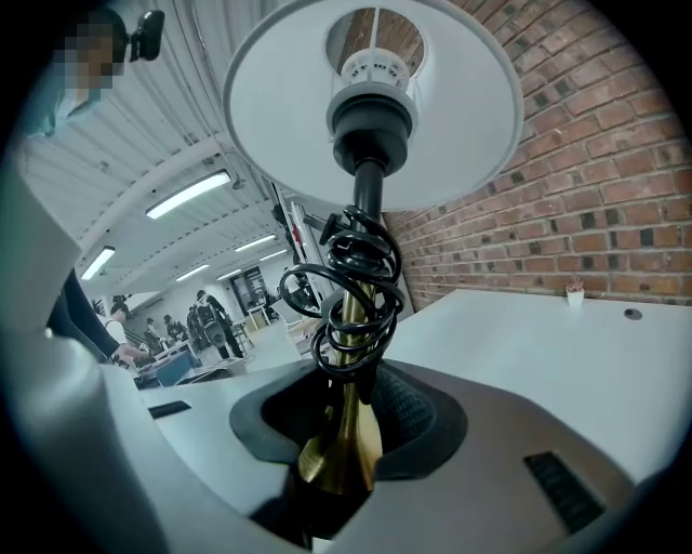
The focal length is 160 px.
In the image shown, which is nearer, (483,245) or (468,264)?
(483,245)

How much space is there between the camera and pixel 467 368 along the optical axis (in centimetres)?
31.4

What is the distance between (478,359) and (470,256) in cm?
48.3

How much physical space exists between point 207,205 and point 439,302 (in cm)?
362.5

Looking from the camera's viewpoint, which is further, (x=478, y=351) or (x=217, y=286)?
(x=217, y=286)

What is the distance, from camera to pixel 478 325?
0.44 metres

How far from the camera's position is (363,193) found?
9.6 cm

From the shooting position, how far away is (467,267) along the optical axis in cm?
66.3

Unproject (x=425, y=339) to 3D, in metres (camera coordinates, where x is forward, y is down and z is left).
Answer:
(0.509, 0.212, -0.264)

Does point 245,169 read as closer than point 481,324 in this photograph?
No

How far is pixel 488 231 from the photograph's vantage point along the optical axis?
1.664 ft

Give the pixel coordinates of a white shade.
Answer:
[465,109]

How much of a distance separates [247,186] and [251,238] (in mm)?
1514

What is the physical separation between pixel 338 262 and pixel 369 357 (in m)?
0.06

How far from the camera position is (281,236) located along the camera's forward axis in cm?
373.6

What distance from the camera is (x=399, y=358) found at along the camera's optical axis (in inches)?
18.53

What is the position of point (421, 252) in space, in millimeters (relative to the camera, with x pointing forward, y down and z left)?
(947, -152, -447)

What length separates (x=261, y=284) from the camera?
380.2cm
